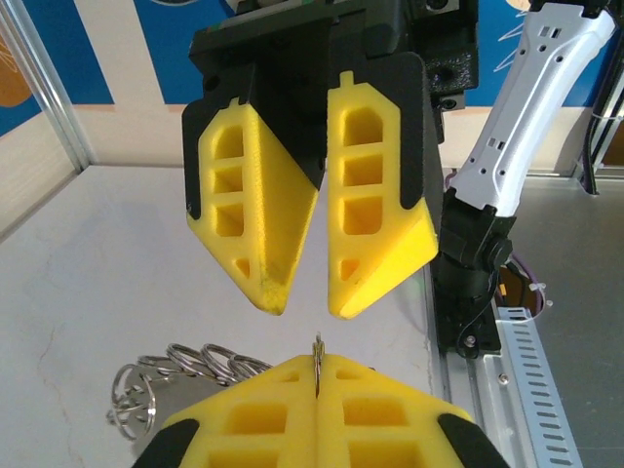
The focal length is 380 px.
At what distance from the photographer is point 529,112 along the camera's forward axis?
0.359 metres

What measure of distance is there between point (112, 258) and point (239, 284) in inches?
22.66

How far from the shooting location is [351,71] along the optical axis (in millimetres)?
102

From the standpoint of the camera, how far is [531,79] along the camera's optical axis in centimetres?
35.3

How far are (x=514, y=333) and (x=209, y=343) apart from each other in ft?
1.211

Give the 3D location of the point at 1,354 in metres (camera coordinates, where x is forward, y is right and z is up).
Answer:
(0.483, -0.396, -0.154)

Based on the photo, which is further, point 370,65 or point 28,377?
point 28,377

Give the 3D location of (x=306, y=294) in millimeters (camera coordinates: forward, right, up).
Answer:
(525, -8, -84)

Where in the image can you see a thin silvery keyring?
(319, 349)

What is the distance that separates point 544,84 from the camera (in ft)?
1.140

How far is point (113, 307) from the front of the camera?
0.530m

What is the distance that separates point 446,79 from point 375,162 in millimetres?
51

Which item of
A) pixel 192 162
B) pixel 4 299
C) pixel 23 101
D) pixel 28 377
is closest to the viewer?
pixel 192 162

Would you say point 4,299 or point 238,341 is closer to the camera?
point 238,341

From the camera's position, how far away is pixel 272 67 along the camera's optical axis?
0.125 m

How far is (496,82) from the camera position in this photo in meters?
0.628

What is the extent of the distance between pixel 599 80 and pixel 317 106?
672 millimetres

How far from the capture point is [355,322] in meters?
0.485
